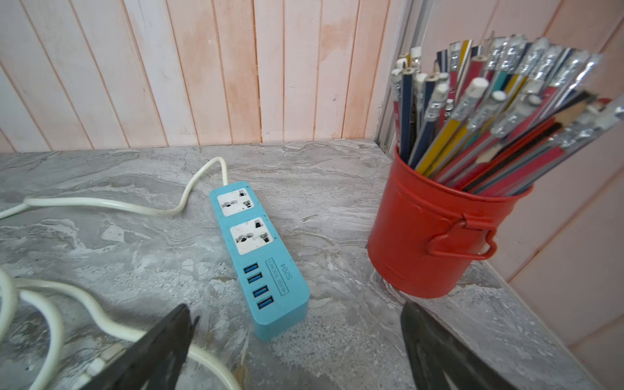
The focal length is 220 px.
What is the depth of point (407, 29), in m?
0.40
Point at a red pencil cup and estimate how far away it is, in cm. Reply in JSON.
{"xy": [434, 226], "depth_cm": 16.8}
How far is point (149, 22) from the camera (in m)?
0.37
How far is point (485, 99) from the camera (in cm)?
10.6
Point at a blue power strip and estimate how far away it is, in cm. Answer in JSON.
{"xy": [276, 290], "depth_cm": 18.2}
